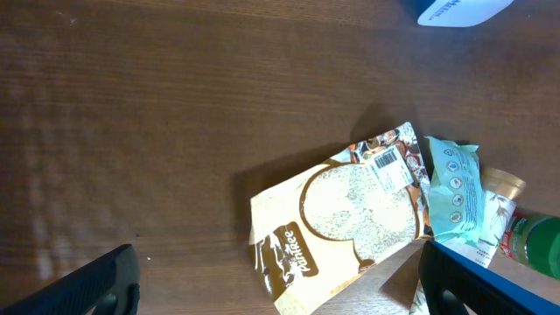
1. how far is the surface at (108, 35) from the surface at (129, 26) in real life
[meters]
0.022
2. Measure how far the surface at (24, 52) and the surface at (60, 53) are from each other. [meters]
0.033
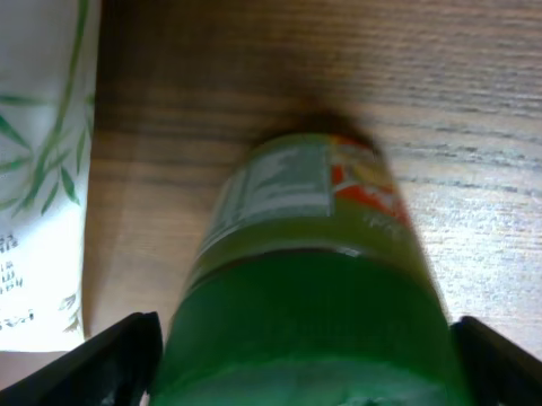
3. how far is the surface at (280, 143) from the surface at (256, 90) in real life
[meters]
0.018
4. Measure how far the surface at (220, 305) and the surface at (153, 285) are from each other. [meters]
0.115
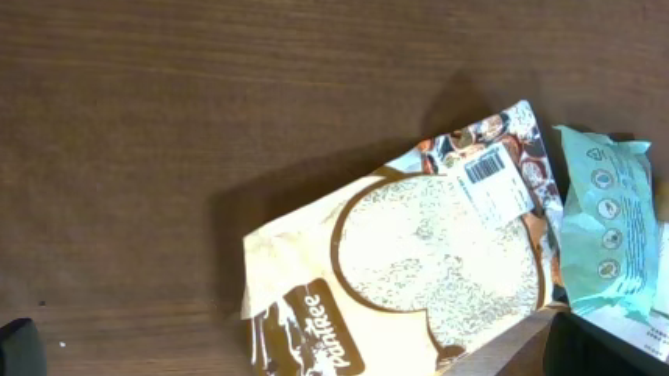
5. how far is the surface at (120, 211) from the surface at (407, 322) in real life
[meters]
0.194
6. Measure how far the surface at (390, 13) and the surface at (138, 50) are from each other. [meters]
0.164
